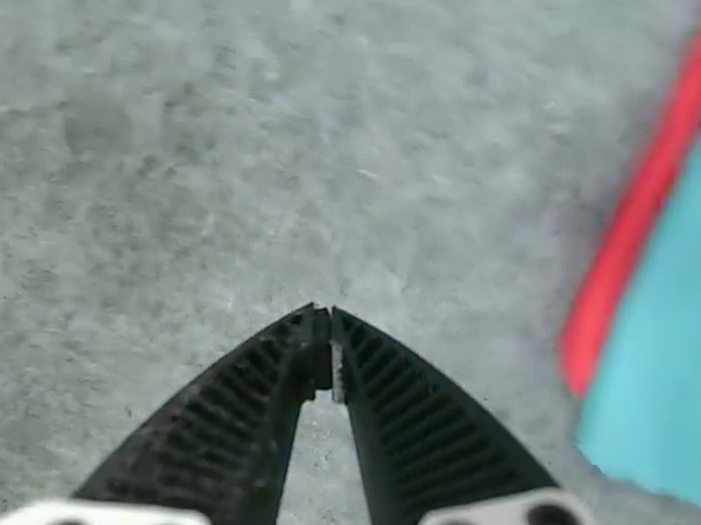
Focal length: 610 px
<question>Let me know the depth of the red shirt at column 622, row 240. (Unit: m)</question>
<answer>0.198</answer>
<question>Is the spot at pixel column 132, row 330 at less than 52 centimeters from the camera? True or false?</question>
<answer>true</answer>
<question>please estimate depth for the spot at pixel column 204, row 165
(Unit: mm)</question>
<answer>206</answer>
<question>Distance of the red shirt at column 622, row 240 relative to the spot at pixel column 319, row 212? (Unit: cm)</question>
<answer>10.1</answer>
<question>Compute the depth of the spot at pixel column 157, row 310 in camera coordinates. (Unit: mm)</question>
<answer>222</answer>
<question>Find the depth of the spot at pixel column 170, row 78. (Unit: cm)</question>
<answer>19.9</answer>
